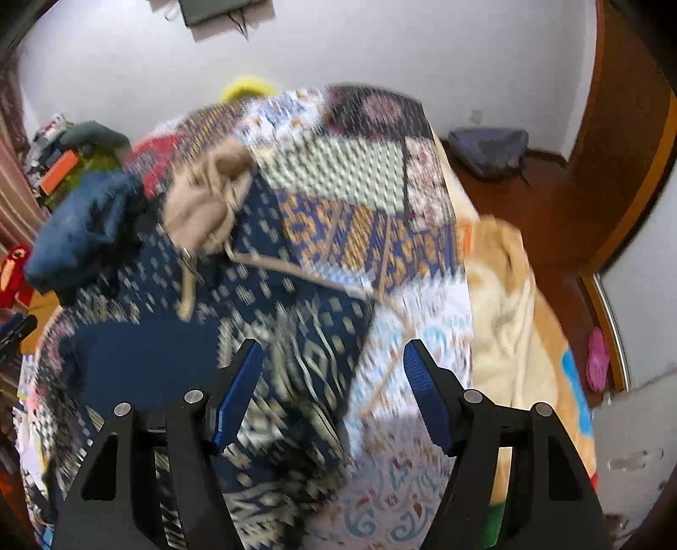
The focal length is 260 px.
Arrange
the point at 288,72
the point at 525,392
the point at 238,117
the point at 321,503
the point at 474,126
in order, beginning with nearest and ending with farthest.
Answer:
the point at 321,503
the point at 525,392
the point at 238,117
the point at 288,72
the point at 474,126

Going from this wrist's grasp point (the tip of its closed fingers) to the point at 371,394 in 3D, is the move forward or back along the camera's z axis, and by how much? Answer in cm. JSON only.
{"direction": "forward", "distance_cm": 4.0}

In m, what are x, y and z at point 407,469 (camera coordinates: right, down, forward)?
(0.046, 0.113, 0.123)

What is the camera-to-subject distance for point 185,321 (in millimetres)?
259

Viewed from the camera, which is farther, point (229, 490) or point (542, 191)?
point (542, 191)

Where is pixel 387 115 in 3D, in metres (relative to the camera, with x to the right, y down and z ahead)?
(0.125, -0.366, 0.485)

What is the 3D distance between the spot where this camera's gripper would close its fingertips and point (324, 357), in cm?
4.7

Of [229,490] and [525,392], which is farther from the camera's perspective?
[525,392]

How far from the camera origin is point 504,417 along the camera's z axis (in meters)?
0.063

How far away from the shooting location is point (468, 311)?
0.192 metres

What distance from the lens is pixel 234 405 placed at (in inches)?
2.94

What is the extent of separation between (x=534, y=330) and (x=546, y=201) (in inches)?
54.08

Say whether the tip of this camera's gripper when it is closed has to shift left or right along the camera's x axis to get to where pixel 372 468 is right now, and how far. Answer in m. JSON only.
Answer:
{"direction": "right", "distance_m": 0.024}

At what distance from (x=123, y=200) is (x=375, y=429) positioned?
44.1cm

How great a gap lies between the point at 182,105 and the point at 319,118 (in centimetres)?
113.0

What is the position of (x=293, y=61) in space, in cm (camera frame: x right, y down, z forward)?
(-17.8, -104.5, 90.9)

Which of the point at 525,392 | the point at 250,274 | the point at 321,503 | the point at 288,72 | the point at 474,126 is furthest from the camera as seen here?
the point at 474,126

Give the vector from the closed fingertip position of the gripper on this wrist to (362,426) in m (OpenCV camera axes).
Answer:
(0.019, 0.058, 0.022)

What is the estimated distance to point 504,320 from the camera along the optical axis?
0.201 metres

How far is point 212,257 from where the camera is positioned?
27.0 cm

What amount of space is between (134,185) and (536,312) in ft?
1.947

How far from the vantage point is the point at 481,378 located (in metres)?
0.158

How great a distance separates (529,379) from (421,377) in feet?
0.559

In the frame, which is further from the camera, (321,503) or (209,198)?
(209,198)

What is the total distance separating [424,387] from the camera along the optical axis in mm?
87

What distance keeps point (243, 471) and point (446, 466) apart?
0.132m

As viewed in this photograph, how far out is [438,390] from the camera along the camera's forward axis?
7.6cm
